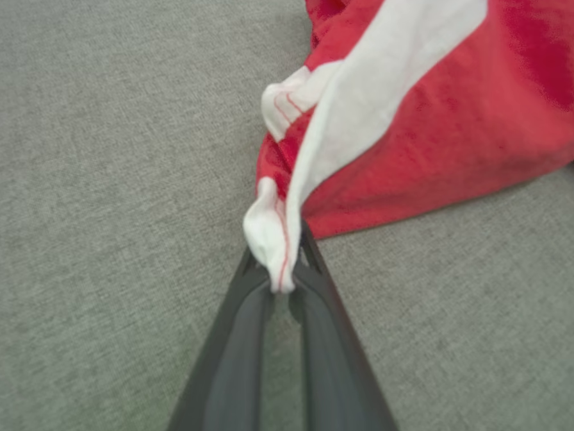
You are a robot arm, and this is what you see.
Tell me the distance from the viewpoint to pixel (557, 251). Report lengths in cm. 12.8
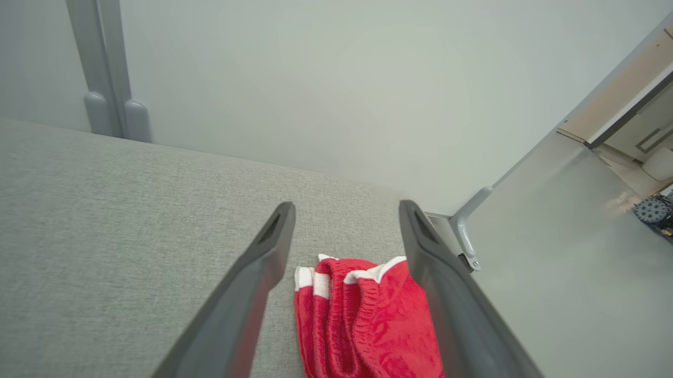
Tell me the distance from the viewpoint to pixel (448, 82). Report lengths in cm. 57.4
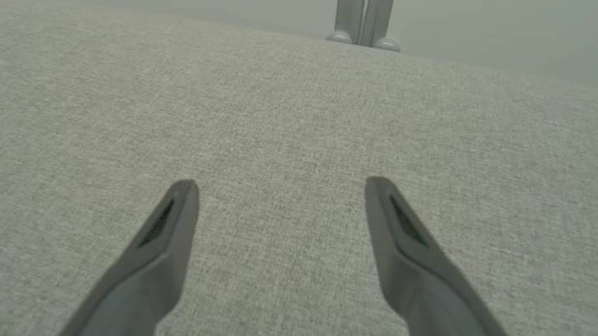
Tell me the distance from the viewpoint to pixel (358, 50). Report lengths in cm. 30.1
